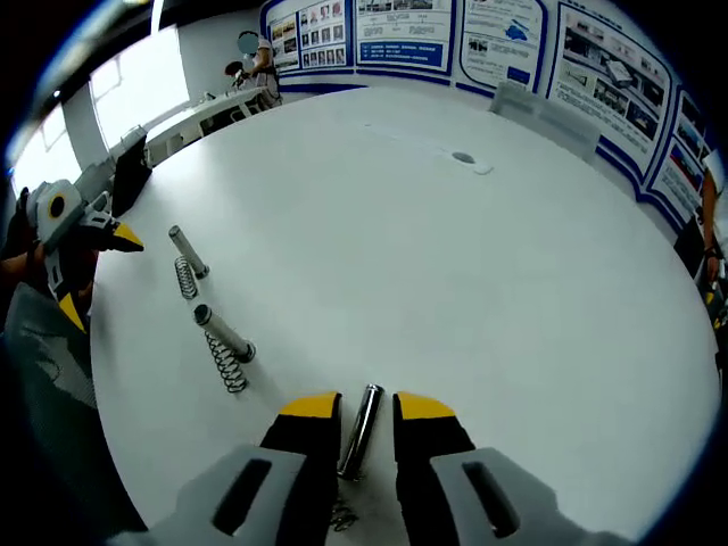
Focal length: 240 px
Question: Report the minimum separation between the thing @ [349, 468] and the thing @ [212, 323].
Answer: About 0.079 m

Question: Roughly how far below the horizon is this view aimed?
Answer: About 52°

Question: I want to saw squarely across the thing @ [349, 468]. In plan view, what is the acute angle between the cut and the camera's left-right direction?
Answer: About 17°

